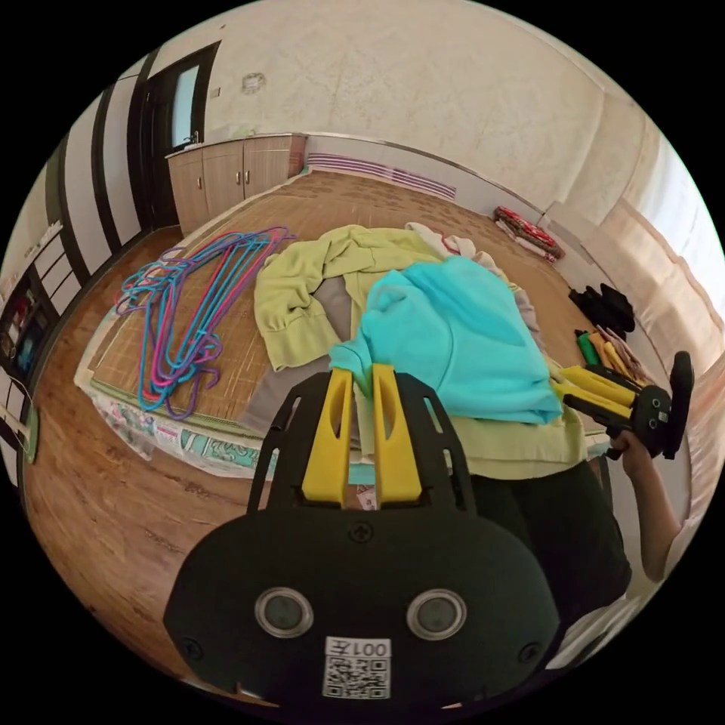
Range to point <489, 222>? It's roughly 1.618 m from the lens.
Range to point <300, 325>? It's roughly 0.371 m from the lens.
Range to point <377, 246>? It's roughly 0.578 m from the lens.
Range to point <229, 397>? It's roughly 0.300 m from the lens.
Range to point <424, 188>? It's roughly 1.567 m from the lens.
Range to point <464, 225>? It's roughly 1.209 m from the lens.
